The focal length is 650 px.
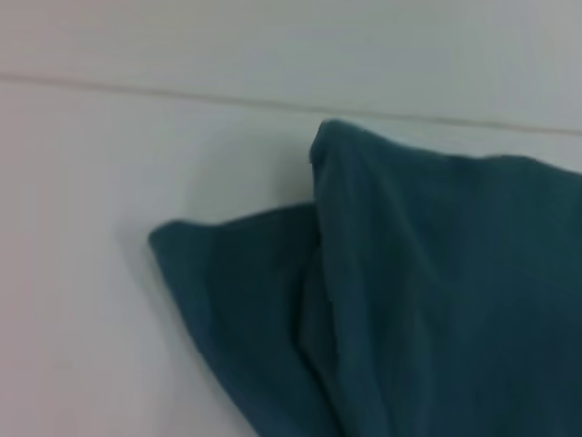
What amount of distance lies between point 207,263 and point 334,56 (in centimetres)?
14.9

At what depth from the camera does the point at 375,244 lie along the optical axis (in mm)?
265

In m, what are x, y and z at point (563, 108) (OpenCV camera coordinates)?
(0.155, -0.063, 0.373)

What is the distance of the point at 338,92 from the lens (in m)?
0.319

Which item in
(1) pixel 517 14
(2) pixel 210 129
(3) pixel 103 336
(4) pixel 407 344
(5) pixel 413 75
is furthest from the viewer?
(1) pixel 517 14

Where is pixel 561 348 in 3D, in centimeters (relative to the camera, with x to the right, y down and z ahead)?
(10.9, 5.2, 26.4)

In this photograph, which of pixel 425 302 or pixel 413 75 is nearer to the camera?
pixel 425 302

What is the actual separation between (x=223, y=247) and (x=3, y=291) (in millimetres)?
74

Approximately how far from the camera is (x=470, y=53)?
0.377m

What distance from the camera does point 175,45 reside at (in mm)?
302

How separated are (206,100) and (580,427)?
0.199 meters

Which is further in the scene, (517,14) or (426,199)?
(517,14)

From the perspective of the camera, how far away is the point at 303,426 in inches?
8.28

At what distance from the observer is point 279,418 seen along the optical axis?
0.685 ft

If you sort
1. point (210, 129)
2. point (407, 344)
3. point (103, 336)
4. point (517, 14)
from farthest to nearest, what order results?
point (517, 14)
point (210, 129)
point (407, 344)
point (103, 336)

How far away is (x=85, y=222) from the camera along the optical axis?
23.3cm

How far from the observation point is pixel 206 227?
0.801 ft

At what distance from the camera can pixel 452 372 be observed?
24.0 centimetres

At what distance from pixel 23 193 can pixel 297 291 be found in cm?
10.2

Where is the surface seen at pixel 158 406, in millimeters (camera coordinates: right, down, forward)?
(-40, 57, 202)

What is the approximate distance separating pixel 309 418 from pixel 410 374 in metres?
0.043

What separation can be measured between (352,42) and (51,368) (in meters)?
0.228

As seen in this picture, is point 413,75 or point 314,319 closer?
point 314,319
